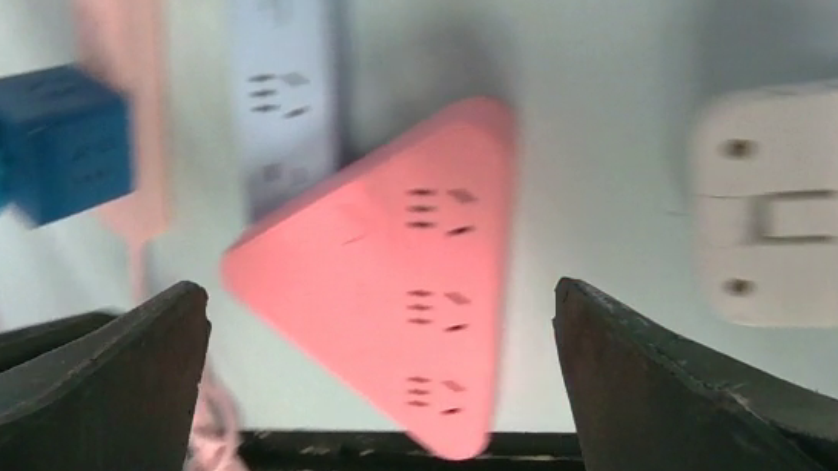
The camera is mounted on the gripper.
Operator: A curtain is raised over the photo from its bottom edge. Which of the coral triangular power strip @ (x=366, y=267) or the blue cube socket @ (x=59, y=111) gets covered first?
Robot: The coral triangular power strip
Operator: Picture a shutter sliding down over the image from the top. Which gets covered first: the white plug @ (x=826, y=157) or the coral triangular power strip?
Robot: The white plug
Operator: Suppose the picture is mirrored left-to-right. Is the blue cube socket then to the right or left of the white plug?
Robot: Right
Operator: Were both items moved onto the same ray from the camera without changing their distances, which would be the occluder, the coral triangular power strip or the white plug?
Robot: The white plug
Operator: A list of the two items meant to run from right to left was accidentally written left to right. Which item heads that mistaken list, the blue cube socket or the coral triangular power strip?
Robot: The blue cube socket
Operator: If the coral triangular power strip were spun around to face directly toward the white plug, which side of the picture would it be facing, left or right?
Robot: Right
